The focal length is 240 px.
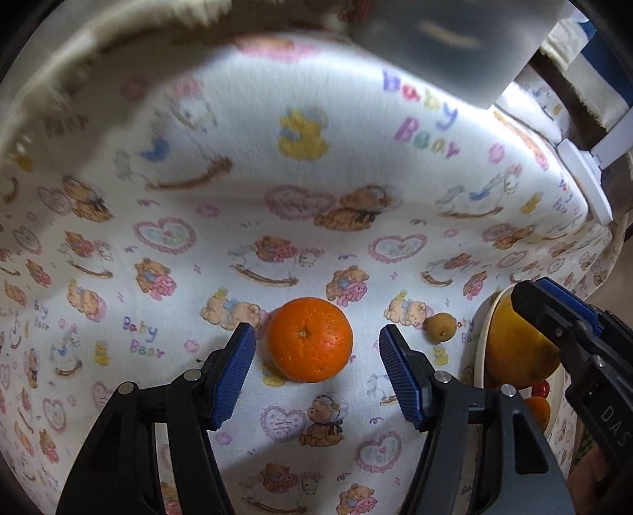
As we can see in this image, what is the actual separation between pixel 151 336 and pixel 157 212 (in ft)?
0.306

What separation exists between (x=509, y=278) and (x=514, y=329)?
0.328 ft

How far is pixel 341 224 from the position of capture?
0.115 meters

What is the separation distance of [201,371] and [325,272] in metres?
0.100

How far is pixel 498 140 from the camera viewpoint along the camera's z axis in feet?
0.225

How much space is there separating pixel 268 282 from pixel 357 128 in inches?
4.39

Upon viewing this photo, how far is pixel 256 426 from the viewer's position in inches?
4.93

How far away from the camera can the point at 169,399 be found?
57 mm

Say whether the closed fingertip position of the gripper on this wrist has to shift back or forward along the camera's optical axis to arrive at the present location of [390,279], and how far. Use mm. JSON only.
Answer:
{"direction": "forward", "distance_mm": 39}

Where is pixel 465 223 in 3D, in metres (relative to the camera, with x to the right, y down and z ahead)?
(0.084, -0.023, 0.116)

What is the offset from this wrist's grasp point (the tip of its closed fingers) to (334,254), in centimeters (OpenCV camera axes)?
(1.2, -4.0, 1.1)

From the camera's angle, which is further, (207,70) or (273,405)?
(273,405)

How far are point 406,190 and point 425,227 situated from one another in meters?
0.038

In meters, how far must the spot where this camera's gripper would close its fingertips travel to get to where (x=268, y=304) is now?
0.043

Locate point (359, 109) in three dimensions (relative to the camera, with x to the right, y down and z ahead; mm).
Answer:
(13, -46, 60)

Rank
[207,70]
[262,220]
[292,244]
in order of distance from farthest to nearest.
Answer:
1. [292,244]
2. [262,220]
3. [207,70]

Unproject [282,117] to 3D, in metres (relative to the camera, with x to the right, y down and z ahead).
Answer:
(-0.009, -0.043, 0.061)

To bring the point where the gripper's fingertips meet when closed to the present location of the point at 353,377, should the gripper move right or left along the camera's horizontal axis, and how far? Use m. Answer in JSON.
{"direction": "right", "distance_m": 0.026}

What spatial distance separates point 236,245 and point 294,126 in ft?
0.254

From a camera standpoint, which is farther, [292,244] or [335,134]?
[292,244]

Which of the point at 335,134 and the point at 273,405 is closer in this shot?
the point at 335,134

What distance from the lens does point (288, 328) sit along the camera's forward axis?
124 millimetres

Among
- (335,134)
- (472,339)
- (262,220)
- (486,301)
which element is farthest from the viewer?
(486,301)

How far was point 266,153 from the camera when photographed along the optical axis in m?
0.071

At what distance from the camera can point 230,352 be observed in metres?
0.088

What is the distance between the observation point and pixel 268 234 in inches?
4.66

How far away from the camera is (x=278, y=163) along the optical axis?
7.6cm
